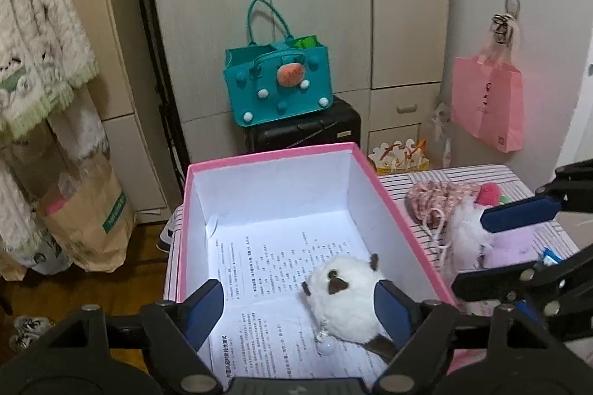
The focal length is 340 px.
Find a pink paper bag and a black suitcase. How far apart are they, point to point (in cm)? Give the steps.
Pink paper bag: pixel (488, 106), depth ≈ 94.2 cm
Black suitcase: pixel (335, 124), depth ≈ 100.8 cm
Difference across the image ≈ 51.8 cm
Depth difference = 100.8 - 94.2 = 6.6 cm
Straight-line distance = √(difference across the image² + depth difference²) = √(51.8² + 6.6²) = 52.2 cm
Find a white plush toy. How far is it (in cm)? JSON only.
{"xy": [340, 288], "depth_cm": 29.6}
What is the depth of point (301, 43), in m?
0.958
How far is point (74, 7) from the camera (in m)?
0.737
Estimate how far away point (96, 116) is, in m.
1.046
